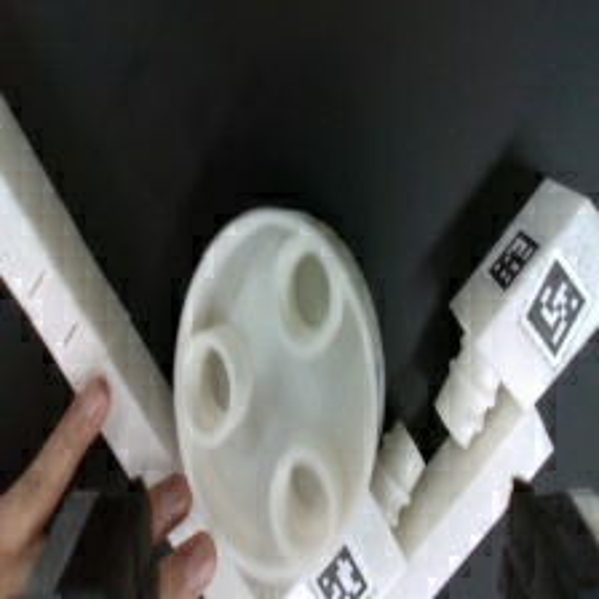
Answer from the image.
Question: What's the distance from my viewpoint to the white rail at (x=68, y=255), in cm? Just the number.
Answer: 21.4

Question: Looking at this photo, would you say pixel (x=578, y=378) is nearer to the camera than pixel (x=52, y=239)? Reply YES or NO.
Answer: NO

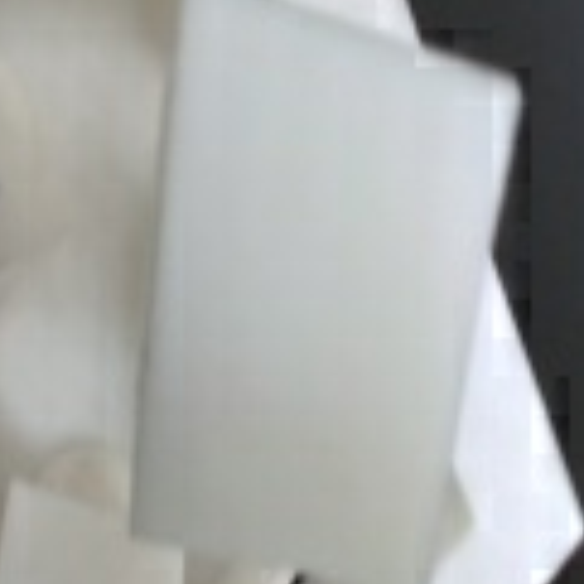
Question: What's the distance from my viewpoint to the seat disc at (x=21, y=31), in cm? Just the number.
Answer: 15.9

